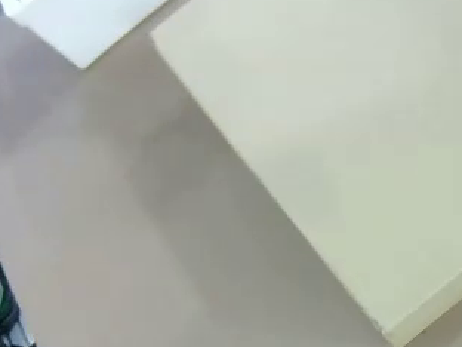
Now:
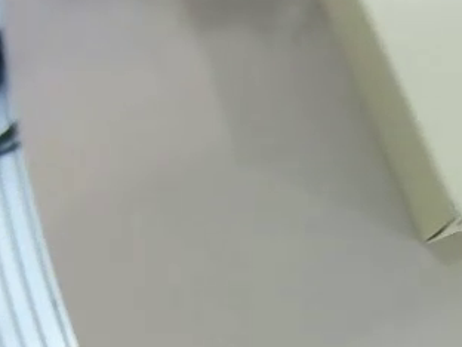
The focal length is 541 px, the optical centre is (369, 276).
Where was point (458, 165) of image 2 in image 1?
[366, 284]
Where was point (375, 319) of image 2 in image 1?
out of view
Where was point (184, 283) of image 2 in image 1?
out of view
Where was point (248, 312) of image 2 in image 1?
out of view
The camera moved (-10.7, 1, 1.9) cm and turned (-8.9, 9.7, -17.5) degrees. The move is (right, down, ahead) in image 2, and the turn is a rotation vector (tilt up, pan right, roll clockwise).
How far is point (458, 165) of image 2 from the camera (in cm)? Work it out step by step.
Same point in image 1: (366, 284)
Lens distortion: small
Corrected for the turn = (366, 284) rotated by (8.9, -9.7, 17.5) degrees = (285, 185)
Disparity in x = 285 - 458 = -173 px
Pixels from centre = 285 - 369 = -84 px
Depth = (focal length * move right - pixels from centre * move ahead) / disparity = (541 * (-10.7) - (-84) * 1.9) / (-173) = (-5788.7 - (-159.6)) / (-173) = -5629.1 / (-173) = 32.5 cm
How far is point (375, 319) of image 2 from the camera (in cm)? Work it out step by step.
Same point in image 1: out of view, so can't triangulate
Depth by eye ≈ 43.3 cm
